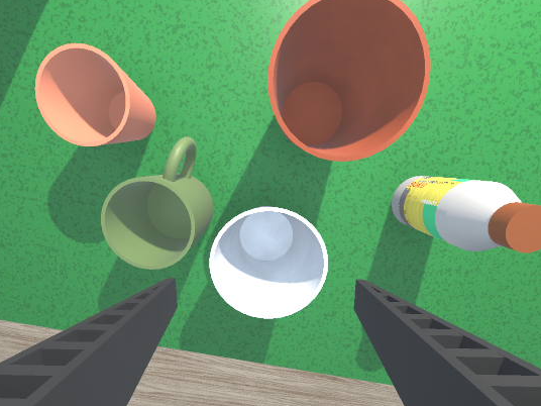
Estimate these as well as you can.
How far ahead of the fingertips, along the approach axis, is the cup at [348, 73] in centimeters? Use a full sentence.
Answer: Along where the gripper points, the separation between its tips and the cup at [348, 73] is 10.3 cm.
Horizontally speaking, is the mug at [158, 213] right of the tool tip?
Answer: no
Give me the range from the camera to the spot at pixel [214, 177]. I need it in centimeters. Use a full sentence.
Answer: From the lens, the spot at pixel [214, 177] is about 27.7 cm away.
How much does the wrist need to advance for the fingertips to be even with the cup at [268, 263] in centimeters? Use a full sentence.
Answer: Measured along the approach axis, the fingertips are short of the cup at [268, 263] by 13.7 cm.
